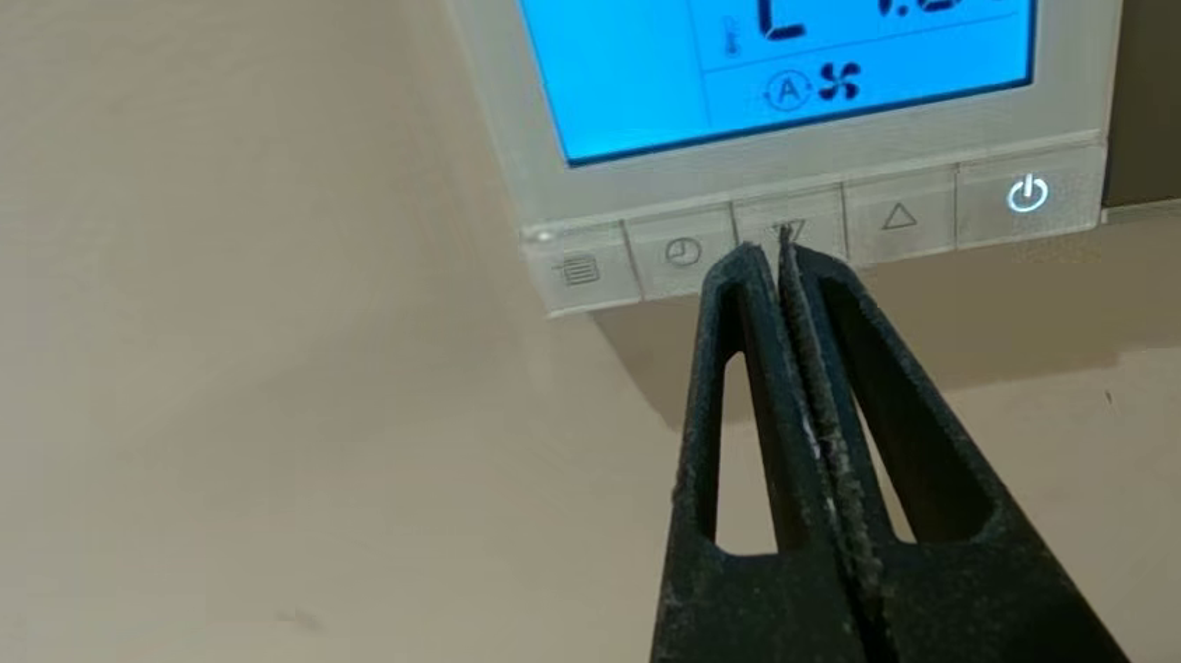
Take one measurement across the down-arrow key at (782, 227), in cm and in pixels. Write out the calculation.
True span ≈ 1.6 cm
Endpoints: (736, 231), (842, 222)
Span in the image = sqrt((842 - 736)^2 + (231 - 222)^2) = 106 px
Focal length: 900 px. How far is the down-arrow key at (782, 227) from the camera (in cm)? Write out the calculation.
Distance = focal length * true span / span in the image = 900 * 1.6 / 106 = 13.6 cm
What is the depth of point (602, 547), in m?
0.235
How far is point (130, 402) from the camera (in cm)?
21.1
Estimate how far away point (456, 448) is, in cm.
21.8
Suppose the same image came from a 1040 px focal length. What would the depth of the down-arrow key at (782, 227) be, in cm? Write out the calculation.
Distance = focal length * true span / span in the image = 1040 * 1.6 / 106 = 15.7 cm
